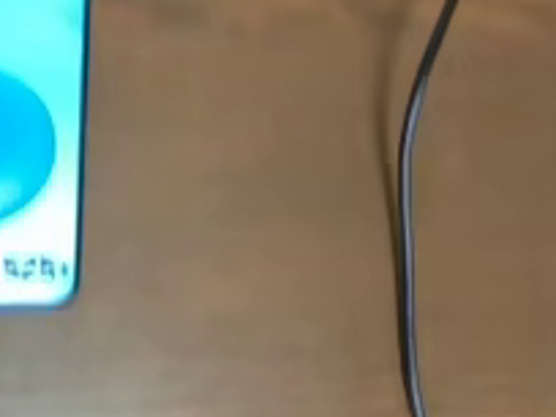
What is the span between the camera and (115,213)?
1.054 feet

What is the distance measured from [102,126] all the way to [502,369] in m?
0.20

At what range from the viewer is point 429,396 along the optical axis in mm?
381

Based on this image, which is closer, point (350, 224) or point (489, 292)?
point (350, 224)

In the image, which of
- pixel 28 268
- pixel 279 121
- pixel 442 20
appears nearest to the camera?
pixel 28 268

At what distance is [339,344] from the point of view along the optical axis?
0.36 meters

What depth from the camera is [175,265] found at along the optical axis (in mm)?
332

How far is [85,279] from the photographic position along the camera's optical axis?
317 millimetres

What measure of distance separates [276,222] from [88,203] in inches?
2.95

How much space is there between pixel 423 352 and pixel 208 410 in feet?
0.31

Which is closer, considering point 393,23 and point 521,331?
point 393,23

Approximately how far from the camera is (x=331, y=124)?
0.36 meters

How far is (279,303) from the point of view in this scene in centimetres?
35.1

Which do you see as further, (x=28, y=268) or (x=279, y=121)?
(x=279, y=121)

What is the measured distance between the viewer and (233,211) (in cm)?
34.1

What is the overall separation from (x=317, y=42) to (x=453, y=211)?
0.09 meters

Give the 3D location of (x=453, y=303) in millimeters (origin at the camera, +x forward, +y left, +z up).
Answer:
(385, -70, -38)

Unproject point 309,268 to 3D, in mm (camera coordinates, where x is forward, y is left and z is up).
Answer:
(356, -11, -23)

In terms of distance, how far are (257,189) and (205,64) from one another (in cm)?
5.2

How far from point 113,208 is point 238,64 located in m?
0.07

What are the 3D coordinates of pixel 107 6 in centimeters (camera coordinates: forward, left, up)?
(31.7, 6.3, 7.4)

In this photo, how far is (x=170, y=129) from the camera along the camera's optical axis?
329 millimetres

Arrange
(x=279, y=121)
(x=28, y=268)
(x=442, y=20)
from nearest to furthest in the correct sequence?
(x=28, y=268) < (x=279, y=121) < (x=442, y=20)
